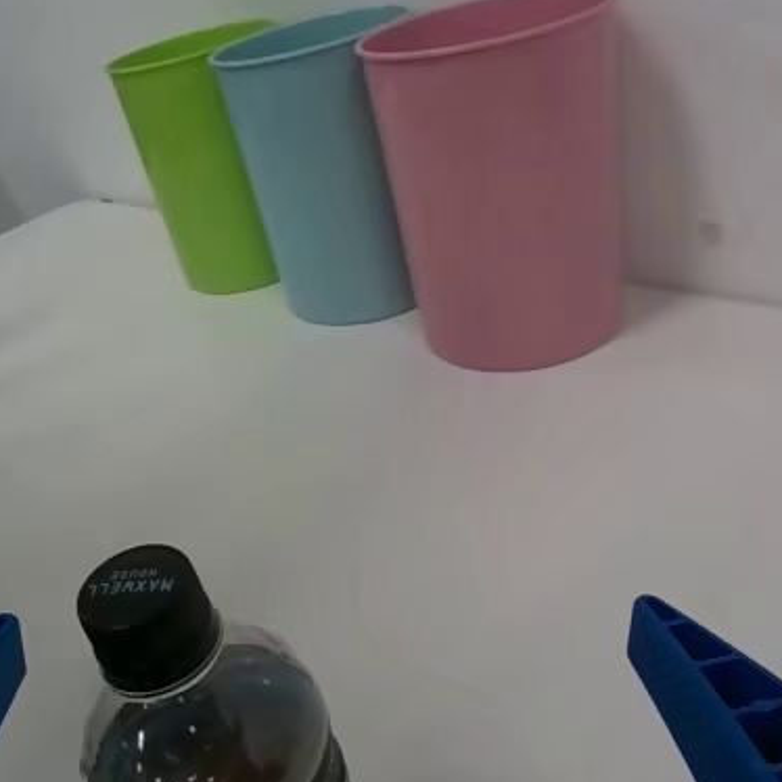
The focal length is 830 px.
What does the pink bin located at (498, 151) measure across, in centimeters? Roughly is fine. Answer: Around 14 centimeters across.
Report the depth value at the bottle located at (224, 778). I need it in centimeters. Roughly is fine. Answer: Estimated at 20 centimeters.
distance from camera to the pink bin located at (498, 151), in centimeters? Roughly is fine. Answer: 49 centimeters from the camera.
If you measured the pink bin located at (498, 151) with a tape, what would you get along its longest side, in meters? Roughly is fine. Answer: 0.26 meters.
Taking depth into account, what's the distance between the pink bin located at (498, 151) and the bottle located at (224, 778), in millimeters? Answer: Around 400 millimeters, point to point.
